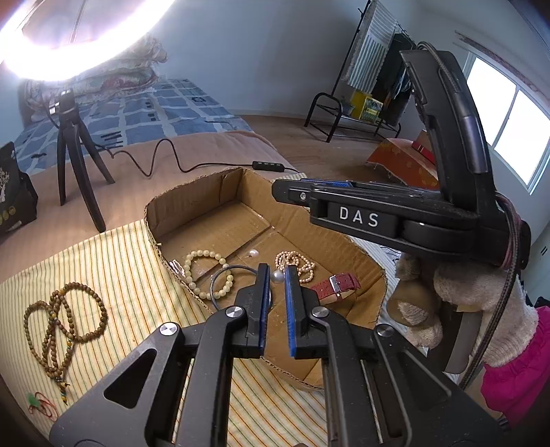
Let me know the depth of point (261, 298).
Around 87 mm
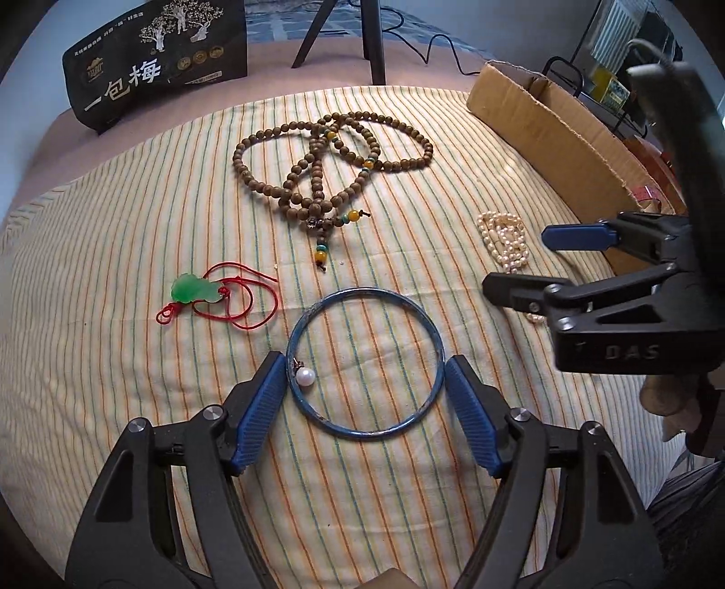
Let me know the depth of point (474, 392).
Around 87 mm
